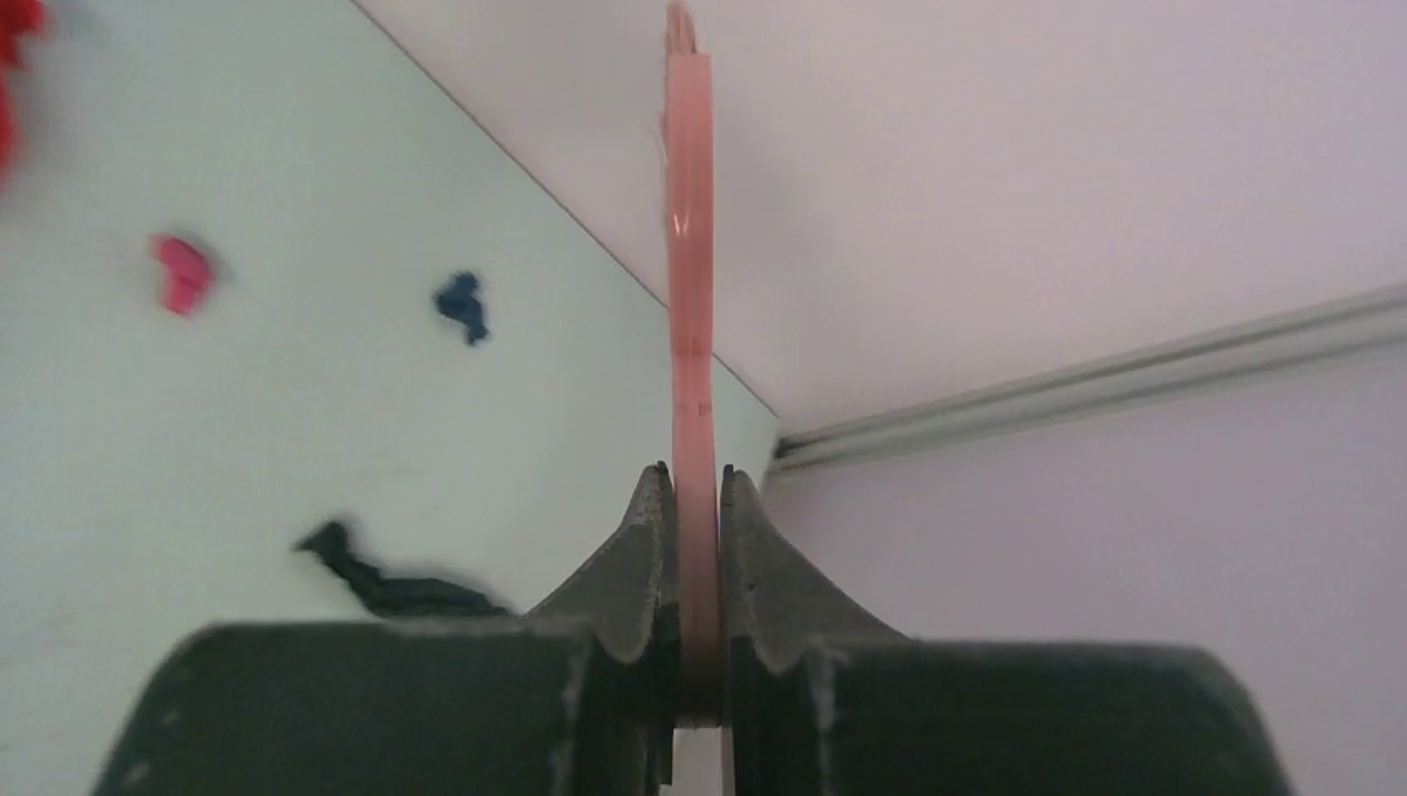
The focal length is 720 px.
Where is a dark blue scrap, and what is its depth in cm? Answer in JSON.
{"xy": [457, 299], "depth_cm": 49.3}
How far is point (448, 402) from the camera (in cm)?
47.7
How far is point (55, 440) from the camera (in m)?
0.337
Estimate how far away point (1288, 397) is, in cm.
43.5
